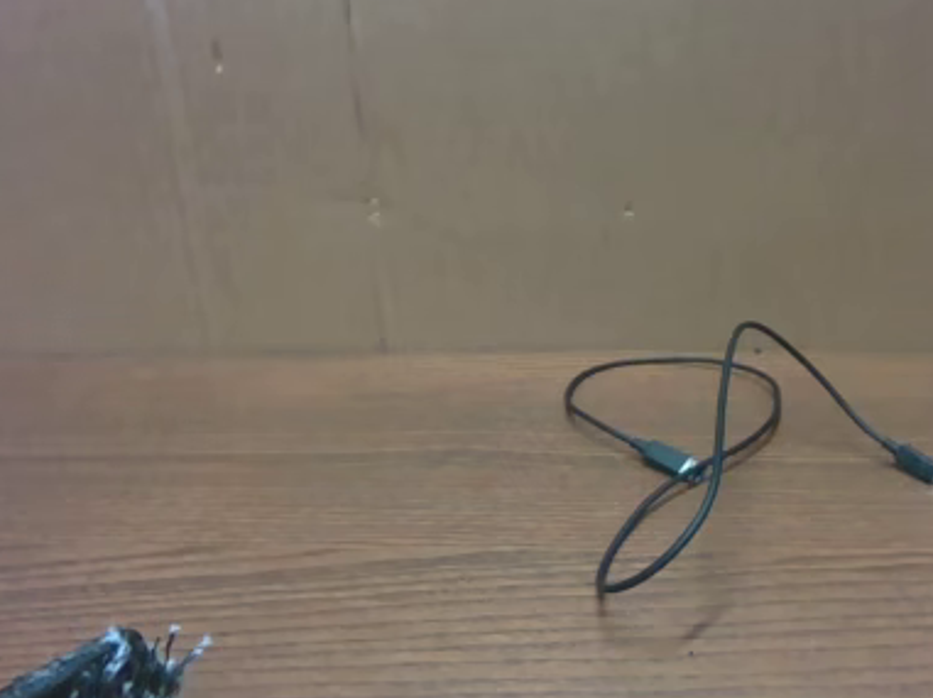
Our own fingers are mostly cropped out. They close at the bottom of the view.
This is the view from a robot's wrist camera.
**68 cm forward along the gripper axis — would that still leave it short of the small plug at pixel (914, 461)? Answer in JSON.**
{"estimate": false}

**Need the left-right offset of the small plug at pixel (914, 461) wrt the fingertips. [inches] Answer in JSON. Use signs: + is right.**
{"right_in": 7.8}

